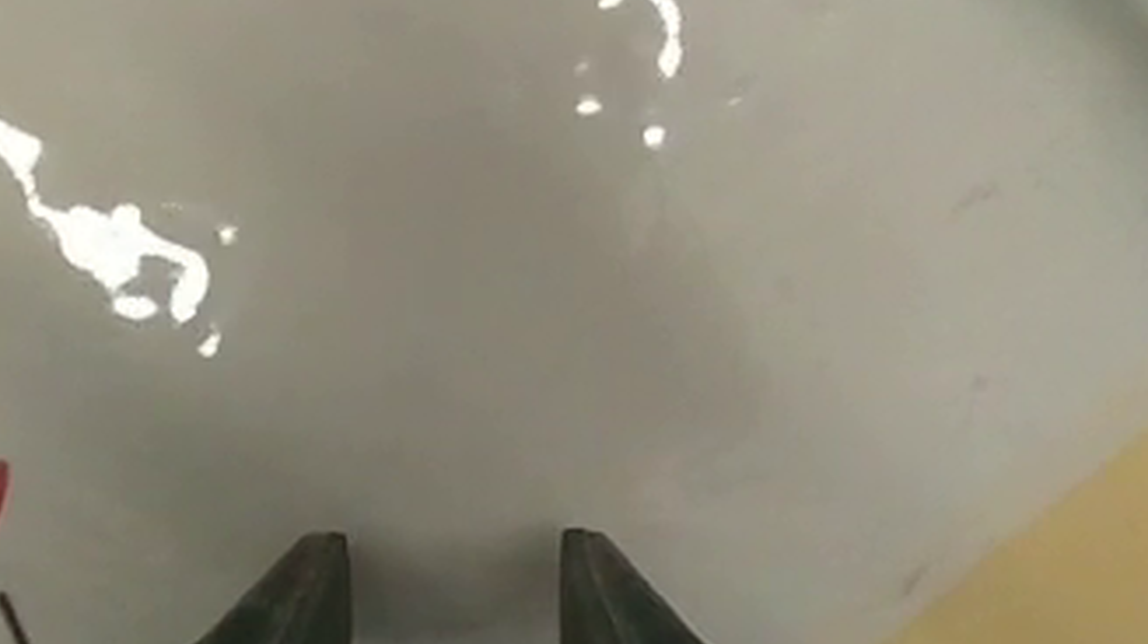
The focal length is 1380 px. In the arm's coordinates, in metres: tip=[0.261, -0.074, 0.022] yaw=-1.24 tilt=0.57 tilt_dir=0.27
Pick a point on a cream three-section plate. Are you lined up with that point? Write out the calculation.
Cream three-section plate: pixel (428, 64)
Where the gripper would land: (449, 533)
Gap right in the picture ≈ -0.001 m
Gap up in the picture ≈ 0.051 m
Picture right, in the arm's axes = (cos(yaw), sin(yaw)) = (cos(-1.24), sin(-1.24)) = (0.325, -0.946)
Picture up, in the arm's axes = (-sin(yaw), cos(yaw)) = (0.946, 0.325)
Move = gap right × picture right + gap up × picture up = -0.001 × (0.325, -0.946) + 0.051 × (0.946, 0.325) = (0.048, 0.018) m
New position = tip + move = (0.261, -0.074) + (0.048, 0.018) = (0.309, -0.056) m
Length of the move = √(0.048² + 0.018²) = 0.051 m
Lined up (within 0.02 m)? 0.051 ≥ 0.02, so no
